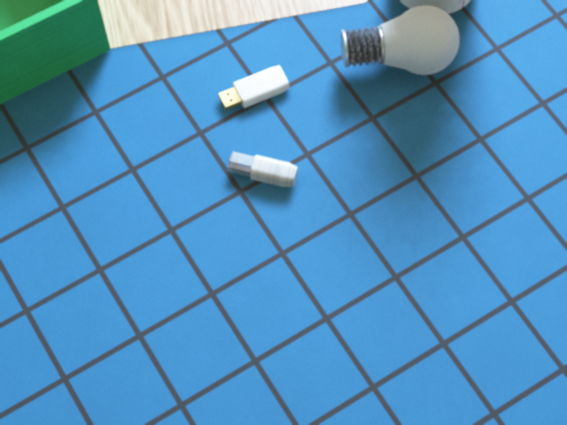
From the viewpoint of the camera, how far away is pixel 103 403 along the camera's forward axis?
2.226ft

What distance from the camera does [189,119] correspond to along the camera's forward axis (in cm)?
76.1

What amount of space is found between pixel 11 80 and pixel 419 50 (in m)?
0.267

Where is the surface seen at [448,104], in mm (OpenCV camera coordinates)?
(110, -72, 763)

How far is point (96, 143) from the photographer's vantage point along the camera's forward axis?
0.753 metres

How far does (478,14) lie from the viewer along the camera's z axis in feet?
2.605

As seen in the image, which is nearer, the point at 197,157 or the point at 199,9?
the point at 197,157

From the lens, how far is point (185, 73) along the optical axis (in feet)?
2.546

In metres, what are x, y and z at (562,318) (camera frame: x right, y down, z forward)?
(0.170, 0.064, 0.698)

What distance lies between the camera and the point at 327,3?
0.798 m

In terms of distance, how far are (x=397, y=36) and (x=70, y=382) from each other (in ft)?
0.983

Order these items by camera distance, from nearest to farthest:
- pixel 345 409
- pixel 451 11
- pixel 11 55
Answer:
pixel 345 409, pixel 11 55, pixel 451 11

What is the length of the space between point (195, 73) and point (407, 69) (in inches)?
5.63

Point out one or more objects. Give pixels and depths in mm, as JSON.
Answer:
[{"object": "bulb", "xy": [405, 42], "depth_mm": 741}]

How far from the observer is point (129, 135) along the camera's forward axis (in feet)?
2.480

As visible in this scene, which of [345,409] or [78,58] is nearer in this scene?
[345,409]

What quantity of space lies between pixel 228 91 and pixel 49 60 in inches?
4.70

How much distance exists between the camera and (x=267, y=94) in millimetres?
760
